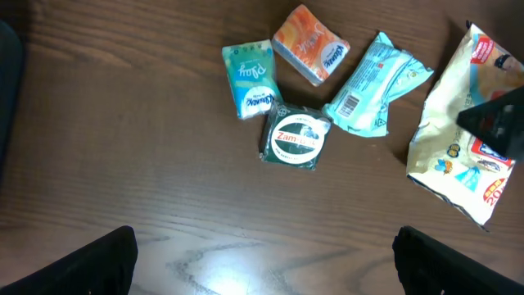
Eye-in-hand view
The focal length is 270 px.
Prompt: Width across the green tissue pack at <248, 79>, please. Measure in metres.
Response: 0.048 metres

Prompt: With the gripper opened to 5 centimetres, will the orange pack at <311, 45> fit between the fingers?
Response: no

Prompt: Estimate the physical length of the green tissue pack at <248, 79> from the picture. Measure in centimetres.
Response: 7.4 centimetres

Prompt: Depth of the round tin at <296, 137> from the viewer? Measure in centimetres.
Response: 27.5 centimetres

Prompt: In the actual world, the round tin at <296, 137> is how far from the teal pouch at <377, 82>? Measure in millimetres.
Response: 109 millimetres

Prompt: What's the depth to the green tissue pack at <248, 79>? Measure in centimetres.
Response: 27.1 centimetres

